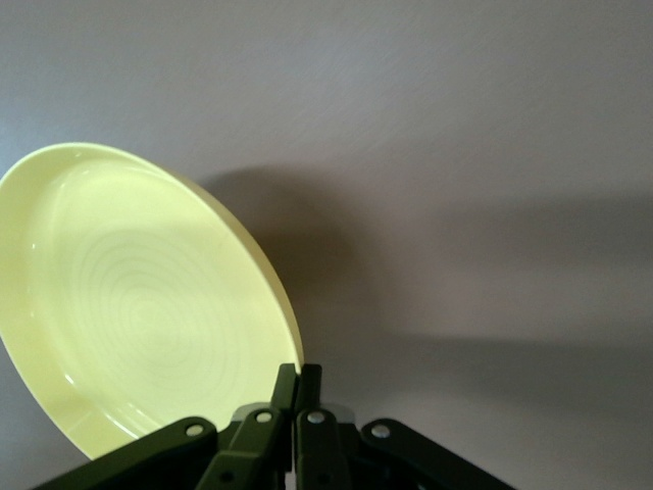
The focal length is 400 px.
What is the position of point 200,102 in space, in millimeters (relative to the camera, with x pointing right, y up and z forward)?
(-74, 83, 226)

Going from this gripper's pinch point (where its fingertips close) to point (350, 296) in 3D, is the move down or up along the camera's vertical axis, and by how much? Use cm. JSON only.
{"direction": "up", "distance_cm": 3.2}

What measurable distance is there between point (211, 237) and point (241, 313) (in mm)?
37

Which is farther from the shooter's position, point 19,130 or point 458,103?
point 19,130

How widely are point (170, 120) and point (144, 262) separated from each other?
9.7 centimetres

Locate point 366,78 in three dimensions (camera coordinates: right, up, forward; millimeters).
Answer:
(18, 81, 189)

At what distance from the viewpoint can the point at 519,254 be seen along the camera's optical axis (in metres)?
0.183

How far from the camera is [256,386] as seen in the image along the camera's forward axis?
0.611 ft

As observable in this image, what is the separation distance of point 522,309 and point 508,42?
0.393 feet

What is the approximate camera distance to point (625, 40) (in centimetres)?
15.0

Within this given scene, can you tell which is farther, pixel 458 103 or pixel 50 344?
pixel 50 344

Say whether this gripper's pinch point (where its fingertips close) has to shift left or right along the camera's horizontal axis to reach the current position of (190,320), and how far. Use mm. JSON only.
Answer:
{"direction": "left", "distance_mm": 57}

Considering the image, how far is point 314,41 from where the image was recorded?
194mm

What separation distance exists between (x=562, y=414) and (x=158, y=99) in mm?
281

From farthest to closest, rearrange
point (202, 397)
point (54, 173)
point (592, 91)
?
point (202, 397), point (54, 173), point (592, 91)

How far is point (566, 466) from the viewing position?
199 millimetres

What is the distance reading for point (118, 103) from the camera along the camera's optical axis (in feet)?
0.816

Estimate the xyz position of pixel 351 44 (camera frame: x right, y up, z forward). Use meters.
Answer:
(0.011, 0.097, 0.188)

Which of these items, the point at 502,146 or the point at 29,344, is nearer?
the point at 502,146

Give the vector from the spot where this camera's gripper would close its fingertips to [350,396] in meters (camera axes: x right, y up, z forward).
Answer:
(0.024, -0.031, 0.074)

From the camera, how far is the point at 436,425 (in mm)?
221

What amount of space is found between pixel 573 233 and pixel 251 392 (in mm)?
164

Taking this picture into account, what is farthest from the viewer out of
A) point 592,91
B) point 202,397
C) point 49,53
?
point 49,53

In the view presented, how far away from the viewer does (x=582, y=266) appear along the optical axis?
6.87 inches

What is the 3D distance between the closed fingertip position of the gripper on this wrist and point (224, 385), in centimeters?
5.2

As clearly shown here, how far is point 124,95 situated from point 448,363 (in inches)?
9.85

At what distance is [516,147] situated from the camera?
17.2 cm
